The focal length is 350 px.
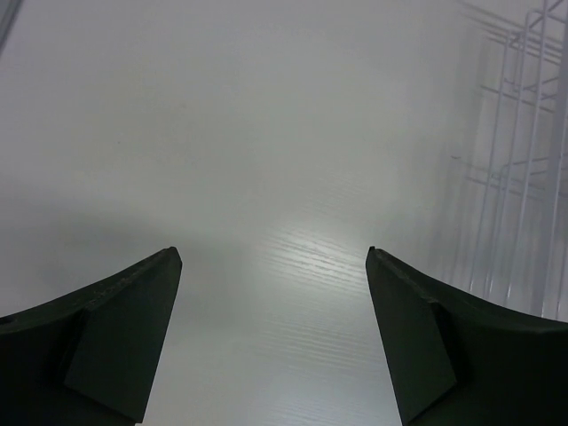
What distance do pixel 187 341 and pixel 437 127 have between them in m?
0.332

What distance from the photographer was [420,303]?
0.092 m

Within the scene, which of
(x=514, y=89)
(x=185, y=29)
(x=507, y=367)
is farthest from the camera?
(x=514, y=89)

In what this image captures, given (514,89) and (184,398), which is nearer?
(184,398)

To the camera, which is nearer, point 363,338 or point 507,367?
point 507,367

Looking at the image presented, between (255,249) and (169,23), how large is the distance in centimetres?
23.1

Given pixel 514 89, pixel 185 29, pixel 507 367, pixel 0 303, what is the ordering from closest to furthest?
pixel 507 367, pixel 0 303, pixel 185 29, pixel 514 89

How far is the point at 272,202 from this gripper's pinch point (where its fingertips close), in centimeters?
18.5

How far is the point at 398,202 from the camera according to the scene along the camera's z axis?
358 mm

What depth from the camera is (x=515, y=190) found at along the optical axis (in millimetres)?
387

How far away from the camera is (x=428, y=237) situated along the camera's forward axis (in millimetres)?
360

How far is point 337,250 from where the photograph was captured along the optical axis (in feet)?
1.112

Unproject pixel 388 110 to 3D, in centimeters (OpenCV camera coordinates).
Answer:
(10.6, -10.8, 36.5)

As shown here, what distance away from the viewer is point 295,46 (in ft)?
1.151

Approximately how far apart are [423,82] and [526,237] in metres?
0.207

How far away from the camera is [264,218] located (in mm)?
328

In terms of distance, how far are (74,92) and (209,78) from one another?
12.0cm

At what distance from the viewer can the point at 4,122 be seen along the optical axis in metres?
0.294

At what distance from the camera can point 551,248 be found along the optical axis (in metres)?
0.388

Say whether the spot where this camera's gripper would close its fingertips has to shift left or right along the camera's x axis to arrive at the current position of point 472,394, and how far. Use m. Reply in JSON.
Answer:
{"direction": "right", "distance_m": 0.044}

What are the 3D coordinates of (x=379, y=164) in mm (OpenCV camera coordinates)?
(95, -50, 357)

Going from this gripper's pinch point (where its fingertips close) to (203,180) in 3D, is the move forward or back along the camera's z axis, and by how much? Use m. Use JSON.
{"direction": "forward", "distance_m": 0.172}

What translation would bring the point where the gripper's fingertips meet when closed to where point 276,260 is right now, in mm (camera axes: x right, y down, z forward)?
(-3, 26, 178)

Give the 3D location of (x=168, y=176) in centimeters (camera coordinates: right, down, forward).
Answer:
(-10.8, -3.4, 31.6)

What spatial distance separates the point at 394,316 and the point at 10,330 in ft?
0.332

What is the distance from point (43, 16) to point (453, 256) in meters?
0.453
